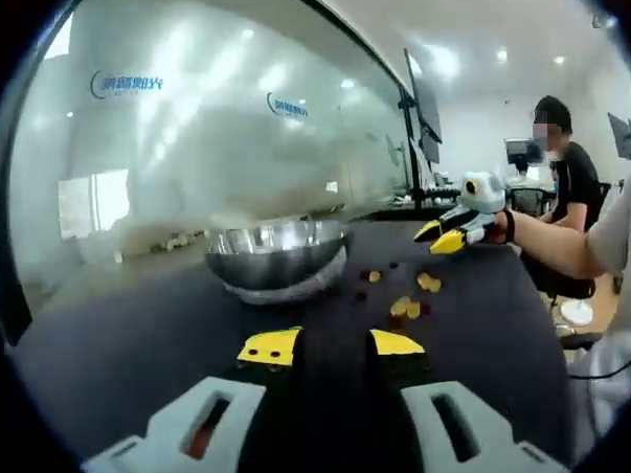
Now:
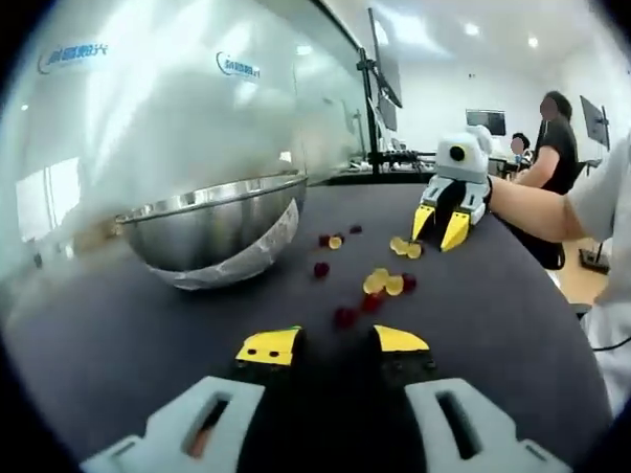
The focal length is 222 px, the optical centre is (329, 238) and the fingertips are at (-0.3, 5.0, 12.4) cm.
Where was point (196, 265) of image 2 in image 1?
[266, 288]
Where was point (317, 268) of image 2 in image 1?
[358, 294]
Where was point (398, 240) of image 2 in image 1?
[425, 275]
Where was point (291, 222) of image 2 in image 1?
[341, 261]
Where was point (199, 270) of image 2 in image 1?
[268, 291]
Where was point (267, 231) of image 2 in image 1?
[323, 268]
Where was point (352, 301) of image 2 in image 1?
[382, 322]
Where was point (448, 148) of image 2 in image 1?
[465, 182]
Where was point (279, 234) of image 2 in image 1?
[332, 270]
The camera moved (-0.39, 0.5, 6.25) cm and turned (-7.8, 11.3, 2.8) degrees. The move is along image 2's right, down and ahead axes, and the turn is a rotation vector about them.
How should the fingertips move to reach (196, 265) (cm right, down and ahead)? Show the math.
In image 1: (266, 288)
Lens distortion: too large to triangulate
Estimated depth ≈ 13.5 cm
Right of the camera ≈ -9.4 cm
Down from the camera ≈ 1.9 cm
From the fingertips = (right, down, depth) - fingertips = (-9.4, 1.9, 13.5) - (-0.3, 5.0, 12.4) = (-9.1, -3.1, 1.1) cm
Between the fingers? no
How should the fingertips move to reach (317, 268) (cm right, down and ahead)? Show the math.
In image 1: (358, 294)
Lens distortion: small
Corrected for the turn = (358, 294) rotated by (7.8, -11.3, -2.8) degrees = (316, 262)
Disparity in y = 262 - 268 = -6 px, too small to triangulate
Estimated depth ≈ 20.2 cm
Right of the camera = (x - centre x) × depth / focal length = (317 - 329) × 20.2 / 222 = -1.1 cm
Down from the camera = (y - centre y) × depth / focal length = (268 - 238) × 20.2 / 222 = 2.7 cm
From the fingertips = (right, down, depth) - fingertips = (-1.1, 2.7, 20.2) - (-0.3, 5.0, 12.4) = (-0.8, -2.3, 7.8) cm
Between the fingers? no
